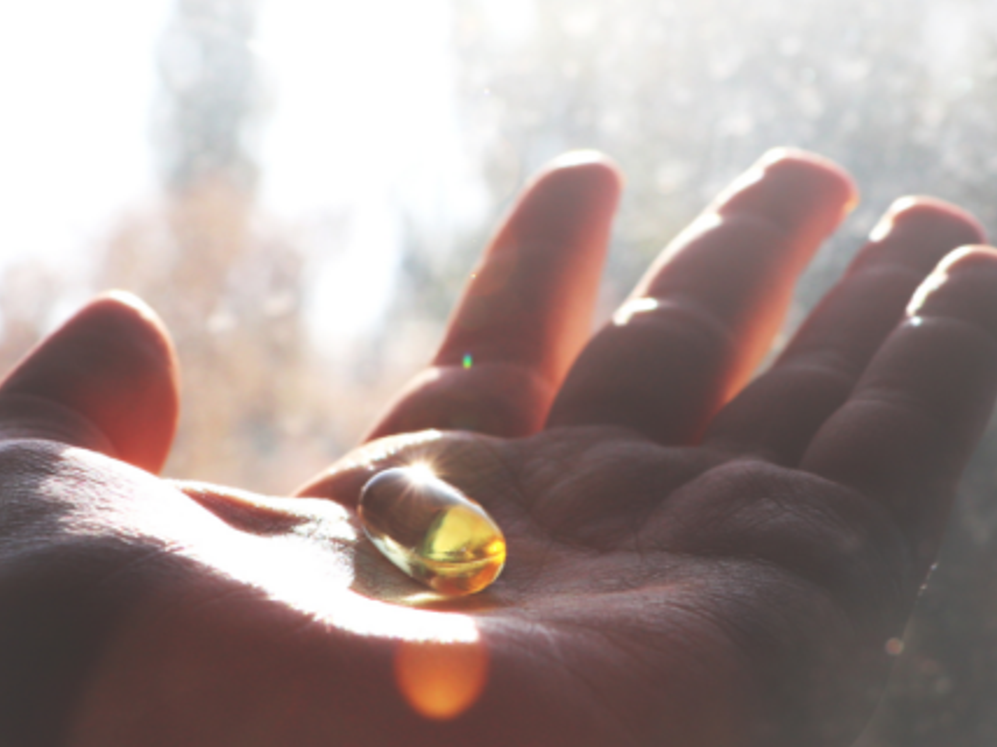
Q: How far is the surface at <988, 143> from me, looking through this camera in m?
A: I'd say 0.222 m.
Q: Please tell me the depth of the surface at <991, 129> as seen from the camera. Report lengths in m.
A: Roughly 0.222 m.
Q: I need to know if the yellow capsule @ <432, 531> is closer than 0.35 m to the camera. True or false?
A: true
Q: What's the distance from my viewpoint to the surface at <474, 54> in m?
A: The surface at <474, 54> sits about 0.244 m away.
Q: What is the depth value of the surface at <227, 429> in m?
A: Its depth is about 0.233 m.
